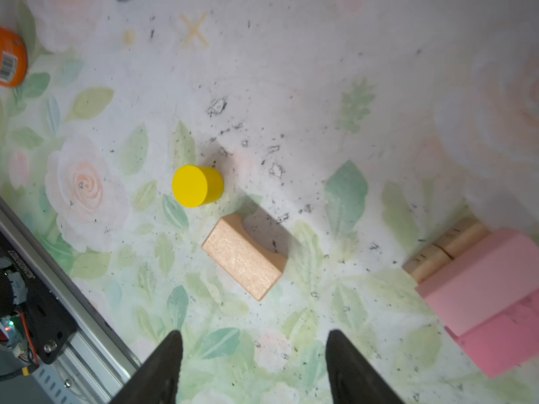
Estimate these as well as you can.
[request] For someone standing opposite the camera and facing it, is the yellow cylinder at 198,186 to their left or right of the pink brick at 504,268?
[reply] right
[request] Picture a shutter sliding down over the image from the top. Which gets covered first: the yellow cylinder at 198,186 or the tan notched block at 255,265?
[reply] the yellow cylinder
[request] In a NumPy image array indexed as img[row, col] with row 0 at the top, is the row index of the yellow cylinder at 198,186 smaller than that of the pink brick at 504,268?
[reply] yes
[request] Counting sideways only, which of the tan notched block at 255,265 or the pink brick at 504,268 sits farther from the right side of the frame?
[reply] the tan notched block
